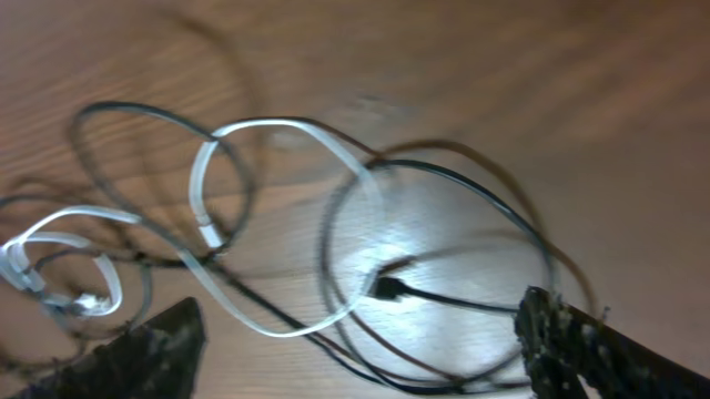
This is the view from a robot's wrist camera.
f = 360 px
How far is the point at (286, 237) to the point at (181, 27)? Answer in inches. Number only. 5.8
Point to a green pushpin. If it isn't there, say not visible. not visible
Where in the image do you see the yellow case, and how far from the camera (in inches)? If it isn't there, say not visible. not visible
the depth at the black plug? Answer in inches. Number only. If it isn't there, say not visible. 9.7
